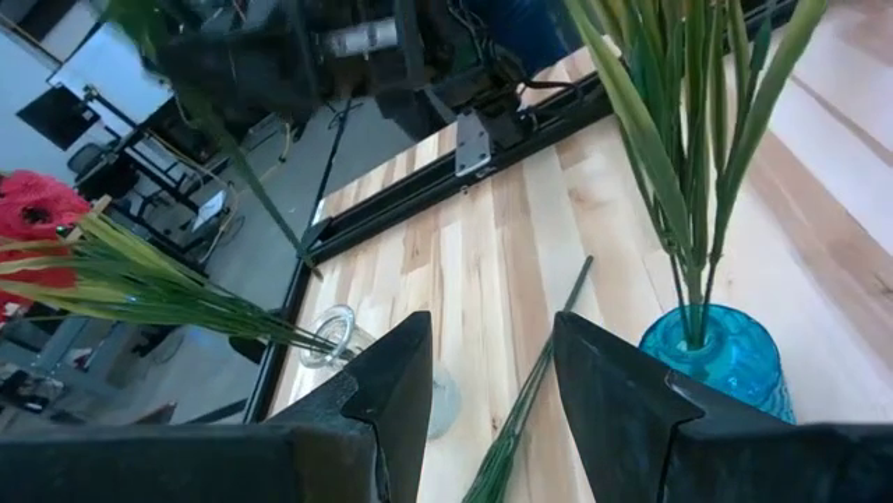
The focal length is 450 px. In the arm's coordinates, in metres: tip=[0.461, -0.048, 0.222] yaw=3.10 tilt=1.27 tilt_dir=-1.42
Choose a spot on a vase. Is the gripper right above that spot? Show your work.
Vase: at (733, 363)
Spot straight below the gripper: below the image
Offset right in the image ≈ 0.054 m
Offset up in the image ≈ 0.048 m
Image right, in the arm's axes = (cos(yaw), sin(yaw)) = (cos(3.10), sin(3.10)) = (-0.999, 0.042)
Image up, in the arm's axes = (-sin(yaw), cos(yaw)) = (-0.042, -0.999)
Move = offset right × image right + offset up × image up = 0.054 × (-0.999, 0.042) + 0.048 × (-0.042, -0.999) = (-0.056, -0.046) m
New position = tip + move = (0.461, -0.048) + (-0.056, -0.046) = (0.405, -0.094) m
Distance to move = √((-0.056)² + (-0.046)²) = 0.072 m
Lined up (within 0.02 m)? 0.072 ≥ 0.02, so no
